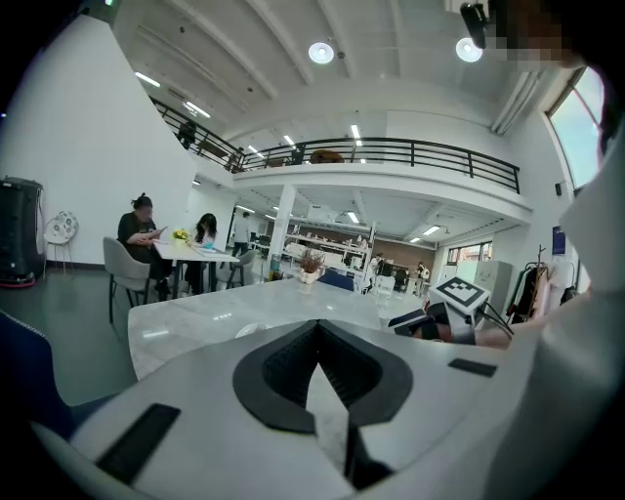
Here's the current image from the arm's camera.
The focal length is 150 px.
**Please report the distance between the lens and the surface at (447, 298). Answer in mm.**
The camera is 151 millimetres from the surface at (447, 298).

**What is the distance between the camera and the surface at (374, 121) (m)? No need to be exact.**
Somewhere near 3.75 metres.

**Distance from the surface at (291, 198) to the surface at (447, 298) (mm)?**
Around 3635 millimetres.

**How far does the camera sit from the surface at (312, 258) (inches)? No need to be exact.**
Depth: 44 inches.

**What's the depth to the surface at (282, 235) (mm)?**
Maybe 3401 millimetres.

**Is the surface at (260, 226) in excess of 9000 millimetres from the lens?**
no

